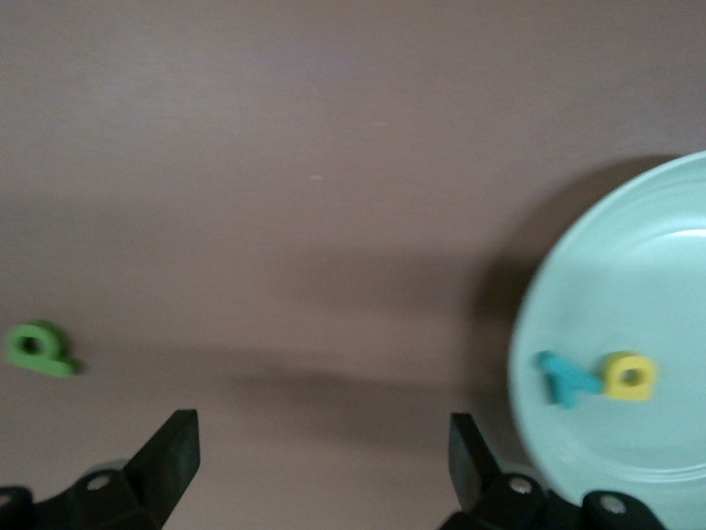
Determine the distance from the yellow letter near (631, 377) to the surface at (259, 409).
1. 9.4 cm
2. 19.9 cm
2.
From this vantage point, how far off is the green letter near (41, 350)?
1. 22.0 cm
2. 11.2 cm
1.
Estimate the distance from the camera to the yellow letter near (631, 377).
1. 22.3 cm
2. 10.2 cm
1.
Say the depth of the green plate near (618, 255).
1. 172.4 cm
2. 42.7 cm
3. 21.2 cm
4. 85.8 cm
3.
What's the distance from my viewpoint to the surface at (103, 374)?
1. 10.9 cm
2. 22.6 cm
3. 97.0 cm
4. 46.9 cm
2.
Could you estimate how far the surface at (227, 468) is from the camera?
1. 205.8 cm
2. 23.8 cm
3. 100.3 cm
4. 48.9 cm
2.
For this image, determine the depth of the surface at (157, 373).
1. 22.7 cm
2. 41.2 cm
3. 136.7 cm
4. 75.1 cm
1.
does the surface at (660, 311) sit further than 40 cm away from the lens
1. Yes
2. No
2.
